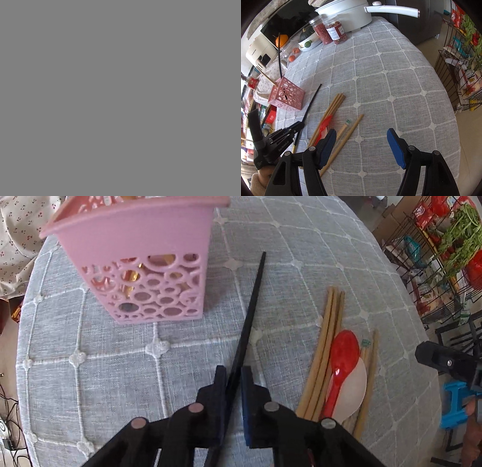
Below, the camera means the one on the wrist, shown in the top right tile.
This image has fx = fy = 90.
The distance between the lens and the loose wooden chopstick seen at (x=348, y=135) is 0.173 meters.
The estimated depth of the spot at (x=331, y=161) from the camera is 0.163 meters.
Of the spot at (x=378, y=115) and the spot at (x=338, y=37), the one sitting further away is the spot at (x=338, y=37).
